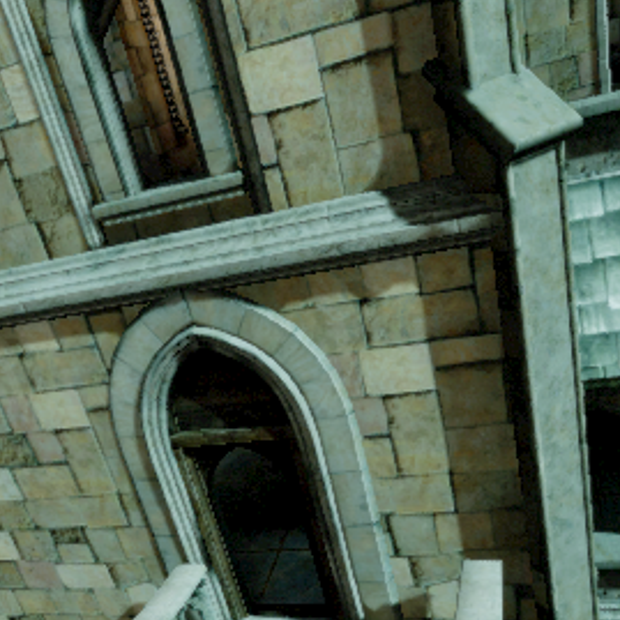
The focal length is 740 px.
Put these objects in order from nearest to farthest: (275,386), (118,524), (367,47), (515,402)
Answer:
(367,47)
(515,402)
(275,386)
(118,524)

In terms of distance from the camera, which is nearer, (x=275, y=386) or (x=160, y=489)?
(x=275, y=386)

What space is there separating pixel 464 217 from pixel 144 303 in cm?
299

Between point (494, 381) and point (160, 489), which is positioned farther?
point (160, 489)

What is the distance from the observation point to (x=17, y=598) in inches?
354

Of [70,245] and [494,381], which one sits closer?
[494,381]

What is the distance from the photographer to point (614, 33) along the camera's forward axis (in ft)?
35.8

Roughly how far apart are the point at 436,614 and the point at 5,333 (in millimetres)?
5427

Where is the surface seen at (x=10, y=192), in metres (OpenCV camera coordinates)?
(-2.92, -1.10, 7.10)

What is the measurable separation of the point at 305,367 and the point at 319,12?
287cm

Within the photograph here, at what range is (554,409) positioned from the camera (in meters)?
6.50

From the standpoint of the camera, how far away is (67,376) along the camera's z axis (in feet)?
24.6

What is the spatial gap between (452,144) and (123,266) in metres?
3.10

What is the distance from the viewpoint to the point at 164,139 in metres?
13.3

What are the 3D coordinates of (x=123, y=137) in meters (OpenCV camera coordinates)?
(-1.73, -1.52, 6.86)

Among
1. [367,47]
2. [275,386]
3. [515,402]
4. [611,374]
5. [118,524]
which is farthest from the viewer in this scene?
[118,524]

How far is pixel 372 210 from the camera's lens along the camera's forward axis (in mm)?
6343

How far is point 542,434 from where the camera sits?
649 cm

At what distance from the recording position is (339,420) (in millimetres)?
6950

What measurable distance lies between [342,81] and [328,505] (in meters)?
3.88

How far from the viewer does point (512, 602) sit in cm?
736

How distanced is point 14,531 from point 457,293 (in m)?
6.03

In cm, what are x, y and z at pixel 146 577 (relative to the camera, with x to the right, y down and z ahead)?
(-197, 323, 834)
